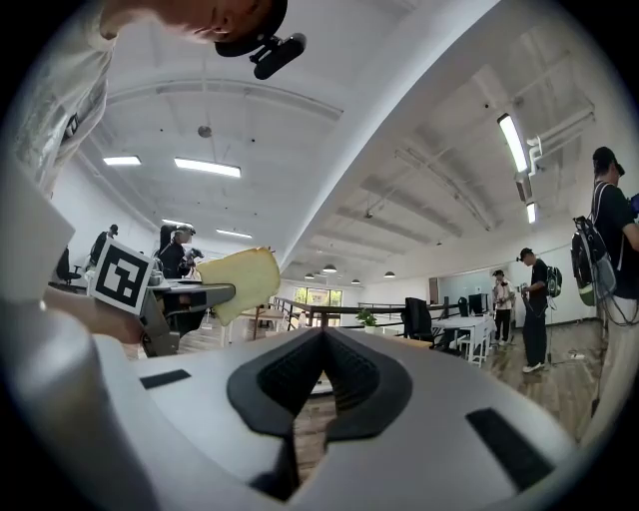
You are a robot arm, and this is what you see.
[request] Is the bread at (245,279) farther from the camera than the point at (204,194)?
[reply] no
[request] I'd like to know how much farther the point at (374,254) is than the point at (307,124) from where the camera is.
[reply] 17.9 feet.
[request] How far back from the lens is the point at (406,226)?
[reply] The point at (406,226) sits about 16.3 feet away.
